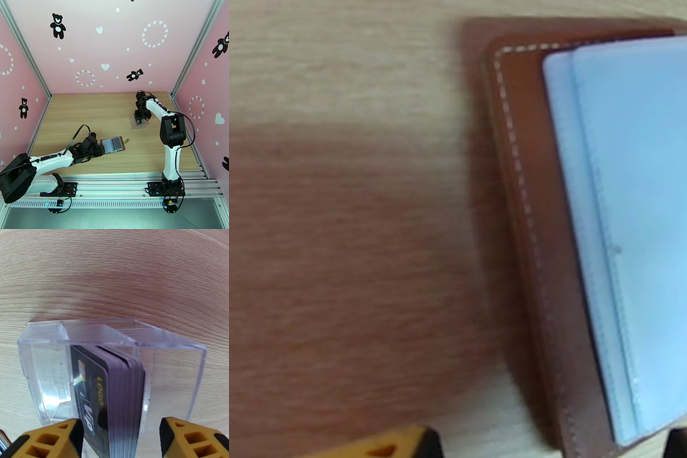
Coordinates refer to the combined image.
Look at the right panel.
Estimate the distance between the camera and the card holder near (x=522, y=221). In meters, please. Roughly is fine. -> ~0.10 m.
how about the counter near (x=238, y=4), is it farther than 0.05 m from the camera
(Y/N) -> Y.
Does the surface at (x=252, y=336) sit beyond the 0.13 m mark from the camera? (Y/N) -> N.
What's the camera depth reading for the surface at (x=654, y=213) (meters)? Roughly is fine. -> ~0.11 m.
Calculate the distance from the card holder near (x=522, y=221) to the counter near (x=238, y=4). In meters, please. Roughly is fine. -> ~0.08 m.
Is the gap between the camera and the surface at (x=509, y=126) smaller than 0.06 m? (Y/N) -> N.
